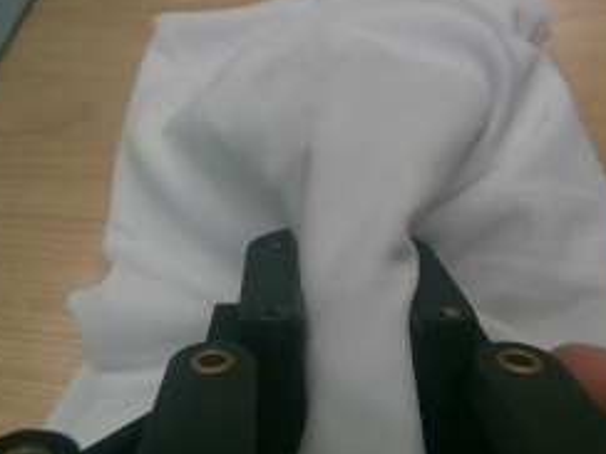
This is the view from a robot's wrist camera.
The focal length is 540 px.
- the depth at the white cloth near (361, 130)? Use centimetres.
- Looks like 9.6 centimetres.
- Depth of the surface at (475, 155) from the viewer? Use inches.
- It's roughly 3.8 inches from the lens.
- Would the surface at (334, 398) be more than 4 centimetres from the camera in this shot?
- yes
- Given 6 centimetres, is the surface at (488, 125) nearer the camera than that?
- no
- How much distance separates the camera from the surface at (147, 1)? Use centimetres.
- About 19.6 centimetres from the camera.
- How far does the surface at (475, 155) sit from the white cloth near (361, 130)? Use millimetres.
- ~20 millimetres
